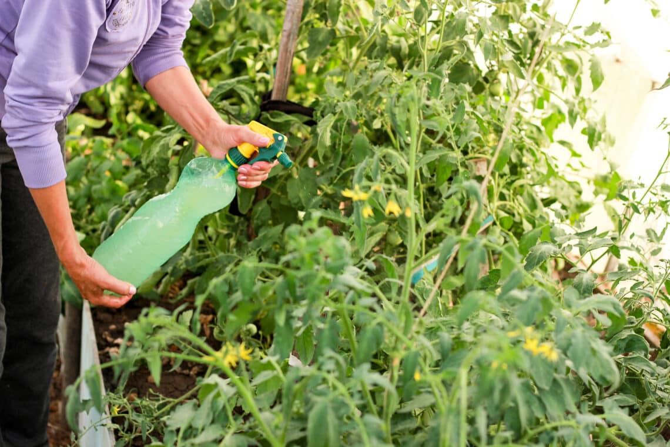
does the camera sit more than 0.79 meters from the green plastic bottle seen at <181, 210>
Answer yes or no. Yes.
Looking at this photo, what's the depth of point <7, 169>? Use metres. Approx. 1.61 meters.
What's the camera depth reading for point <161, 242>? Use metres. Approx. 1.61 meters.
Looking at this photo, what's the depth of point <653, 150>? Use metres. Approx. 2.01 meters.
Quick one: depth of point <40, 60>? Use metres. Approx. 1.33 meters.
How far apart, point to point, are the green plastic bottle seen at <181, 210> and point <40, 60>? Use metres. Approx. 0.35 meters.
